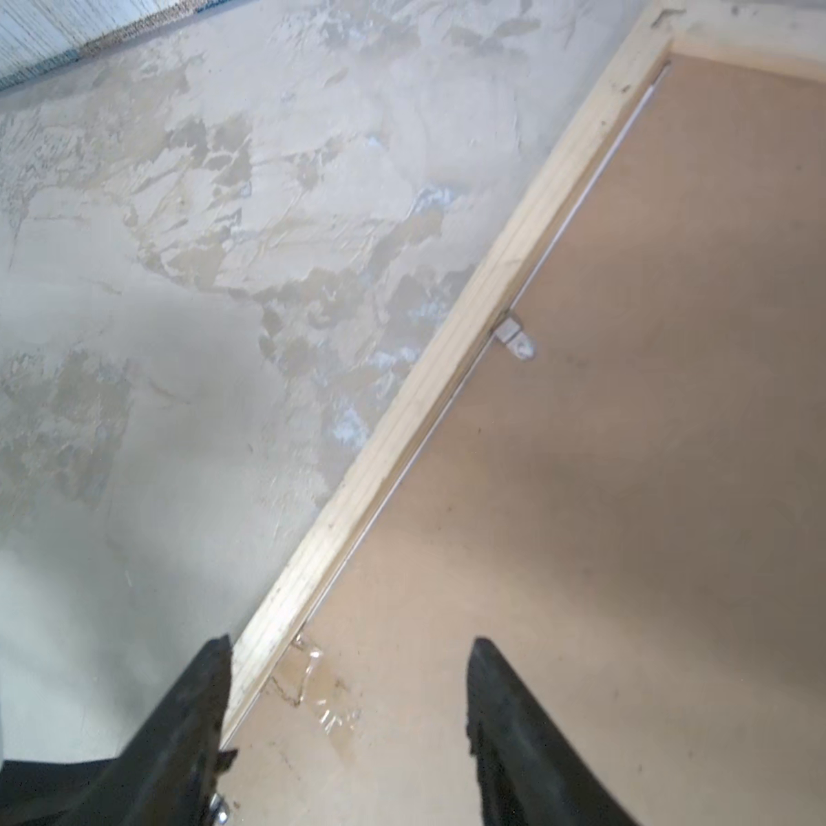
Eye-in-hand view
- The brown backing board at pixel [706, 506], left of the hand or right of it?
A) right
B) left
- A) right
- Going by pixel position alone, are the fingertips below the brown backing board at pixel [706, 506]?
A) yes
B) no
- A) yes
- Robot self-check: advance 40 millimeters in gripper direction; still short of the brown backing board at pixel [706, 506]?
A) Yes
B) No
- A) Yes
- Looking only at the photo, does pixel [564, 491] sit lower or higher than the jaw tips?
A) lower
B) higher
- B) higher
